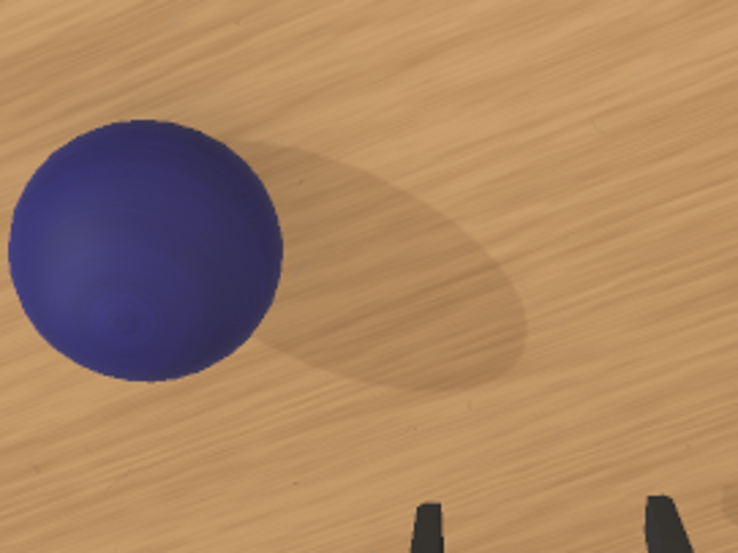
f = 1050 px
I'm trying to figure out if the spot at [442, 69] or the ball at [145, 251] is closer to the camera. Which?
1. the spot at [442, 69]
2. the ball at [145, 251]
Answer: 2
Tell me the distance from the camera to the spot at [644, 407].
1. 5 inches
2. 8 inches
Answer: 2
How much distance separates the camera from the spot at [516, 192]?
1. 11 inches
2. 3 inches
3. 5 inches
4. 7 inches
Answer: 4
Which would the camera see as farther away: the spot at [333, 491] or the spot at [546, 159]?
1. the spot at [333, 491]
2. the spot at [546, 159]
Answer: 1
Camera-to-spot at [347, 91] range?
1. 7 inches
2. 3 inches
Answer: 1
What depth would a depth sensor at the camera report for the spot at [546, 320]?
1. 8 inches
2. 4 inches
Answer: 1
